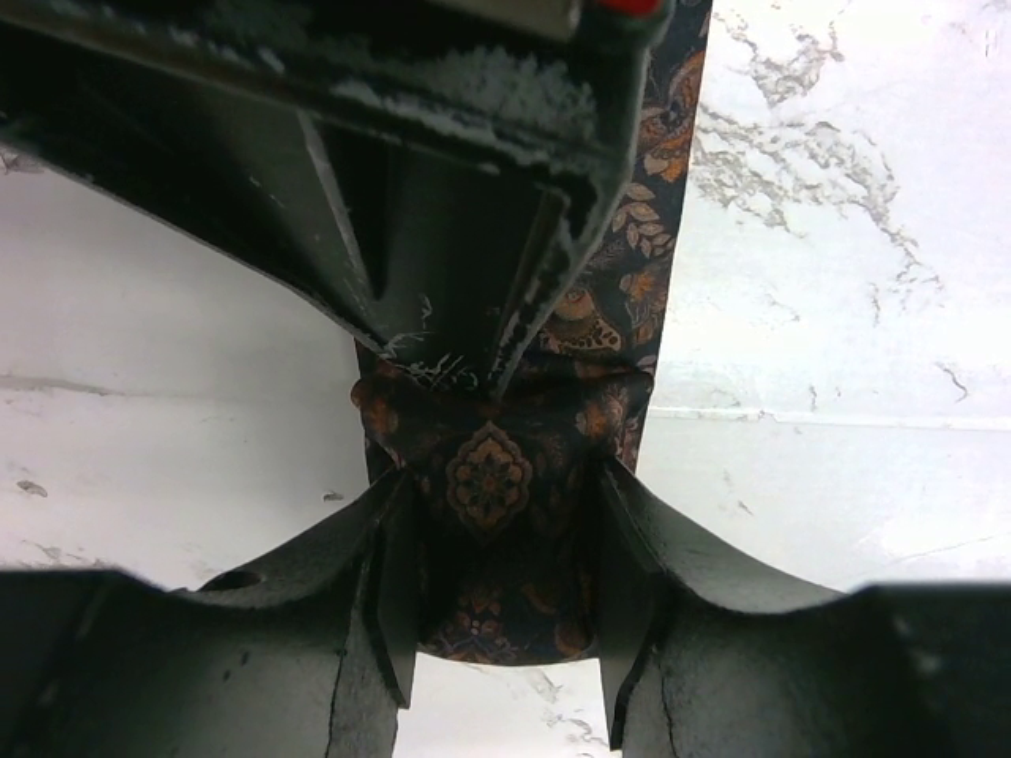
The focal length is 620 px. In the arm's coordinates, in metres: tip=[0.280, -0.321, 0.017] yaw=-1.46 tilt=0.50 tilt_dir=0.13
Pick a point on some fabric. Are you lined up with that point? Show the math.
Fabric: at (507, 537)
Where the gripper would land: (507, 459)
Error right in the image ≈ 0.001 m
Error up in the image ≈ 0.001 m
Image right, in the arm's axes = (cos(yaw), sin(yaw)) = (cos(-1.46), sin(-1.46)) = (0.111, -0.994)
Image up, in the arm's axes = (-sin(yaw), cos(yaw)) = (0.994, 0.111)
Move = error right × image right + error up × image up = 0.001 × (0.111, -0.994) + 0.001 × (0.994, 0.111) = (0.001, -0.001) m
Target = tip + move = (0.280, -0.321) + (0.001, -0.001) = (0.281, -0.322) m
Distance to move = √(0.001² + (-0.001)²) = 0.001 m
Lined up (within 0.02 m)? 0.001 < 0.02, so yes
